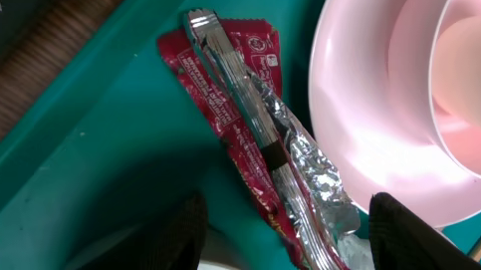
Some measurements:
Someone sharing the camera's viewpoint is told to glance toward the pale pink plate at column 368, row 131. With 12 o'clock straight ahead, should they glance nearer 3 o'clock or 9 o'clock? 3 o'clock
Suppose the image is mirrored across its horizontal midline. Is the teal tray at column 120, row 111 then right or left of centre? left
